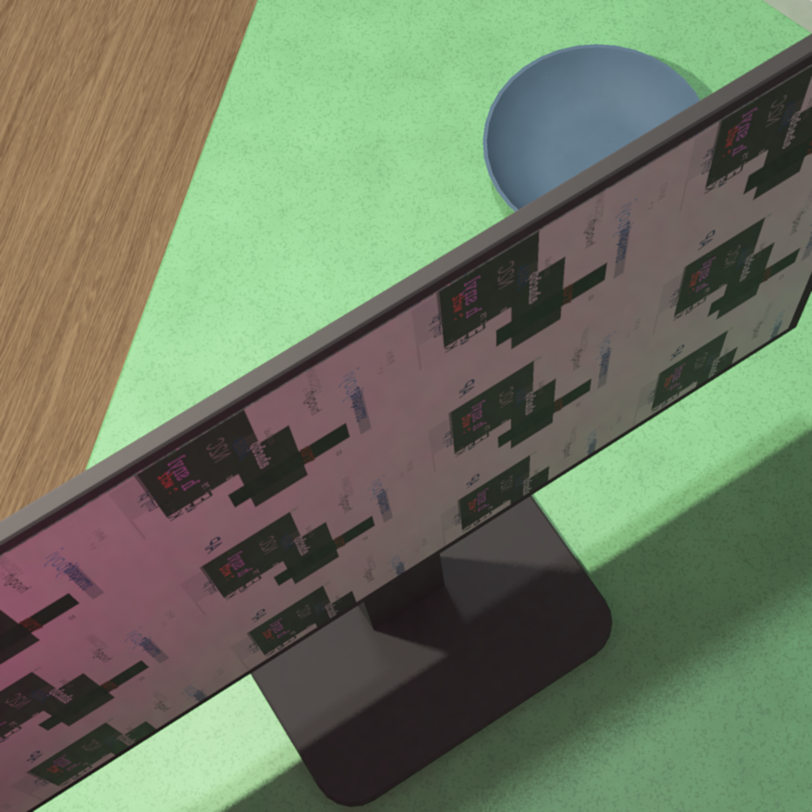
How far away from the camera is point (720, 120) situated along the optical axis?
603mm

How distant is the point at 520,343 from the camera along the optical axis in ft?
2.235

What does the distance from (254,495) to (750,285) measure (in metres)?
0.309

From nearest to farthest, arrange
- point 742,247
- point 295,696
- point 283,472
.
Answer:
point 283,472 → point 742,247 → point 295,696

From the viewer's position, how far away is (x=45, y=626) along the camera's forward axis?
63.7 centimetres

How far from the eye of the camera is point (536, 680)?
38.66 inches

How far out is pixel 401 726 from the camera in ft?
3.205

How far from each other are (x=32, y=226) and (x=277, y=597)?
1.186m

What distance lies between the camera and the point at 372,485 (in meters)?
0.726

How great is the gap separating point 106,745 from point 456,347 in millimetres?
336

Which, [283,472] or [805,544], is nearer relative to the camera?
[283,472]

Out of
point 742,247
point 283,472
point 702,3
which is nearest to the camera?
point 283,472

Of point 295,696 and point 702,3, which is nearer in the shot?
point 295,696

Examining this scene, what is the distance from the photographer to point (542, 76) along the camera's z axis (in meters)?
1.128

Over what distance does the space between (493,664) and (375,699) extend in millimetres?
79

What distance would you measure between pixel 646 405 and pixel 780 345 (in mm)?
220

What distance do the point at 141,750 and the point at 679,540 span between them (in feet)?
1.240

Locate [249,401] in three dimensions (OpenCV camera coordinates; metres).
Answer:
(-0.058, -0.002, 0.569)

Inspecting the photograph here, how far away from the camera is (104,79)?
1931 millimetres

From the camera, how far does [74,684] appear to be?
2.358 feet

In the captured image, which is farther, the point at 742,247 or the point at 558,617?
the point at 558,617

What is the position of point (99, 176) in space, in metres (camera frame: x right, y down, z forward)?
(-0.376, -0.281, 1.881)

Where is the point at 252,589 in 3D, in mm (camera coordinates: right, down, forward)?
(-75, 90, 752)
